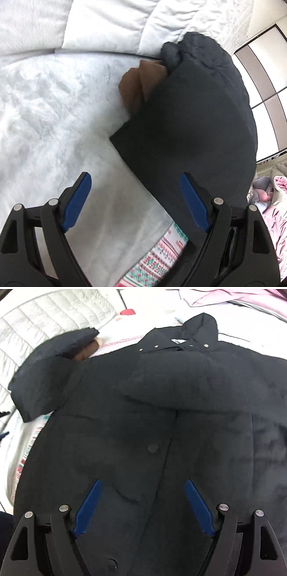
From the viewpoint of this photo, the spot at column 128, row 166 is 17.6 centimetres away.
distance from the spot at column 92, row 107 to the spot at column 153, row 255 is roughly 23.0 centimetres
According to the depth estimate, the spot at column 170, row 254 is 16.3 centimetres from the camera.
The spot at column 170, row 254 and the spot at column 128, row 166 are 16.6 centimetres apart.
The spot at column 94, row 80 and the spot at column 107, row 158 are 11.8 centimetres apart.
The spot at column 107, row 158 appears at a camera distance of 15.9 centimetres.
